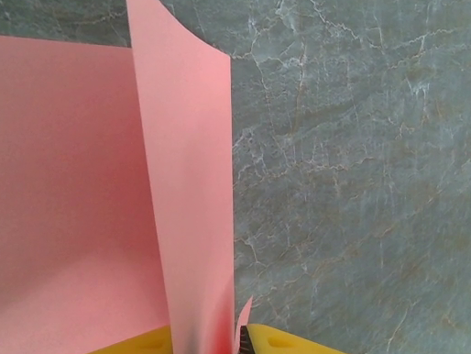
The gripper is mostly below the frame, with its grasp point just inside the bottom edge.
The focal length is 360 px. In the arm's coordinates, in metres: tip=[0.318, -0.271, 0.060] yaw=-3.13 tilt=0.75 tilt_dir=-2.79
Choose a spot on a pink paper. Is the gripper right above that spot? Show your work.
Pink paper: pixel (43, 118)
Where the gripper would land: (129, 283)
Gap right in the picture: about -0.023 m
Gap up in the picture: about 0.057 m
Picture right, in the arm's axes = (cos(yaw), sin(yaw)) = (cos(-3.13), sin(-3.13)) = (-1.000, -0.012)
Picture up, in the arm's axes = (-sin(yaw), cos(yaw)) = (0.012, -1.000)
Move = gap right * picture right + gap up * picture up = -0.023 * (-1.000, -0.012) + 0.057 * (0.012, -1.000) = (0.024, -0.057) m
Target = tip + move = (0.318, -0.271) + (0.024, -0.057) = (0.342, -0.328) m
Length of the move = sqrt(0.024^2 + (-0.057)^2) = 0.062 m
Lined up (within 0.02 m)? 0.062 >= 0.02, so no
